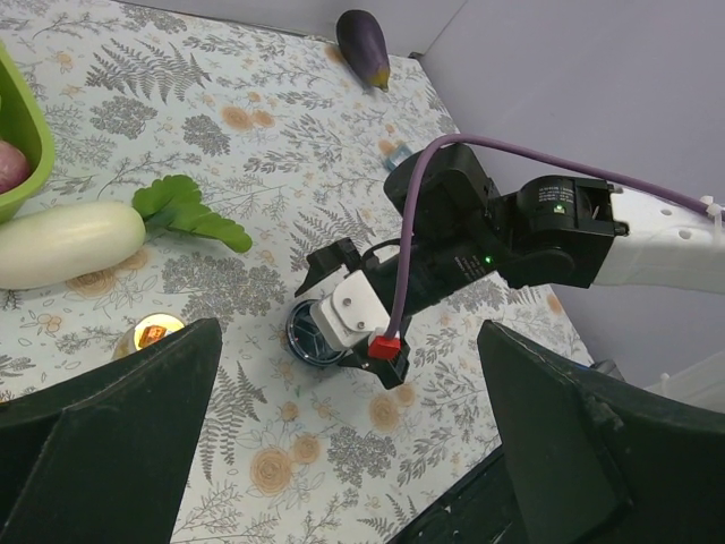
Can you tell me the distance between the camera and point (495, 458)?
1.837 ft

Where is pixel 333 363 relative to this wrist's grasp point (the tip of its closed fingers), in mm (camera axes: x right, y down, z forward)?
(-20, 75, 325)

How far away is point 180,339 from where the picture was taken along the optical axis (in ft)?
0.390

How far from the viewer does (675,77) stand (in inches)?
26.47

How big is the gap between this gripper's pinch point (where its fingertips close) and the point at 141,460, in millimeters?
74

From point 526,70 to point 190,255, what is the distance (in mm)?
717

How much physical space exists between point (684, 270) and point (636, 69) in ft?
1.813

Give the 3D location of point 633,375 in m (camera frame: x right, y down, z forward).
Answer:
(0.514, 0.182, 0.806)

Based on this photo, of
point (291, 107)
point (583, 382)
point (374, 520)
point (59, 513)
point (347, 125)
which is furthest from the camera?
point (347, 125)

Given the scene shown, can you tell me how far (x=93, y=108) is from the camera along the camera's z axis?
466 mm

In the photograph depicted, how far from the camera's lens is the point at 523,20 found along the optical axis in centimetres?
81.4

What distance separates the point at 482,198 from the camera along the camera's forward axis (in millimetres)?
323

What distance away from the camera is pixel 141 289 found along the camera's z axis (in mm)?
410

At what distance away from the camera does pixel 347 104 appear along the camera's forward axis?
726 millimetres

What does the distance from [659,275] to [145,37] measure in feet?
2.016

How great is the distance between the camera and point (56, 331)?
35.7 centimetres

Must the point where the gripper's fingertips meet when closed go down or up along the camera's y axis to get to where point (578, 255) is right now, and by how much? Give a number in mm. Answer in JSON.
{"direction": "up", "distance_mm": 33}

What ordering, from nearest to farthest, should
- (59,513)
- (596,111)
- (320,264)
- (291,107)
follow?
(59,513) < (320,264) < (291,107) < (596,111)

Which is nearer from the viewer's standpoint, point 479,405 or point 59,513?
point 59,513

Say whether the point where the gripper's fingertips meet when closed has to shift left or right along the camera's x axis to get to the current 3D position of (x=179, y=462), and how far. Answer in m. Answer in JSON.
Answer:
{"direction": "left", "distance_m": 0.044}

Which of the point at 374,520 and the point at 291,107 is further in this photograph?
the point at 291,107

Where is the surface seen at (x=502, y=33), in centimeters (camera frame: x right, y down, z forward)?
(28.6, -46.6, 84.6)

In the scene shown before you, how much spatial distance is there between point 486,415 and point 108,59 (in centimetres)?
63.5

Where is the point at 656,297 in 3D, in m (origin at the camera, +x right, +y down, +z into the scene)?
(0.514, 0.036, 0.746)

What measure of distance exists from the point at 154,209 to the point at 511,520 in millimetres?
538

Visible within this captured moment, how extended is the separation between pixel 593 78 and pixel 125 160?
743 mm

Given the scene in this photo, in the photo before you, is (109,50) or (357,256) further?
(109,50)
